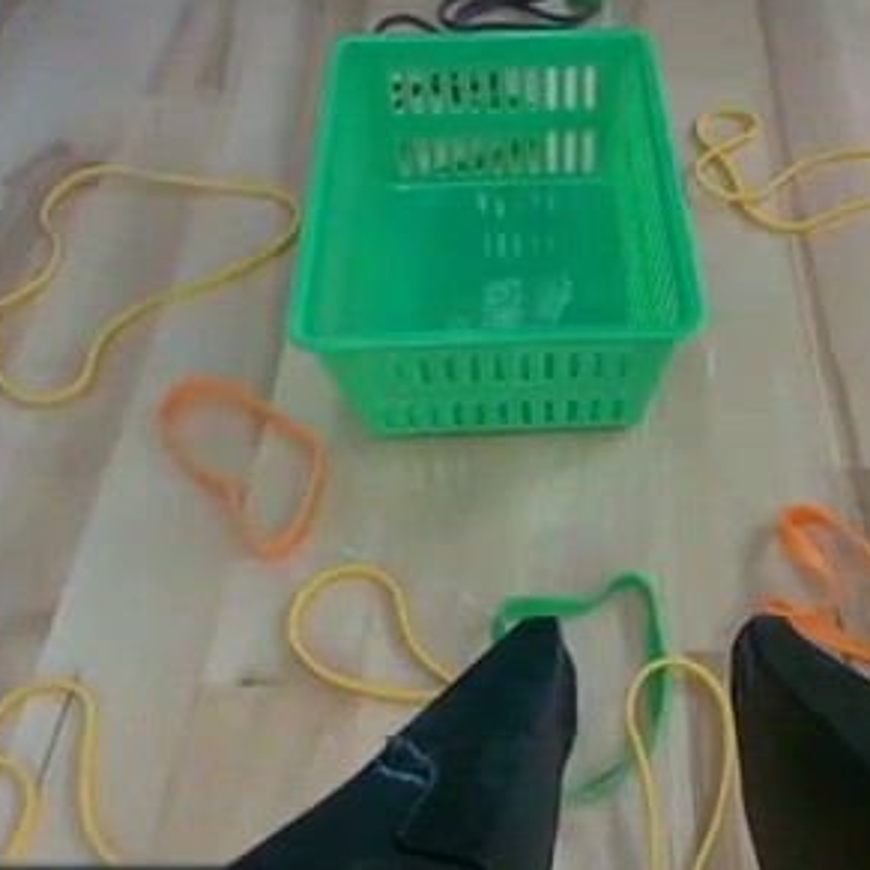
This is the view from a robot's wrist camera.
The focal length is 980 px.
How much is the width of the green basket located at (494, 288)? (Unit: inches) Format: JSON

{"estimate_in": 4.4}

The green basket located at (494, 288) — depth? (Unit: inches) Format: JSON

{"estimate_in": 13.7}

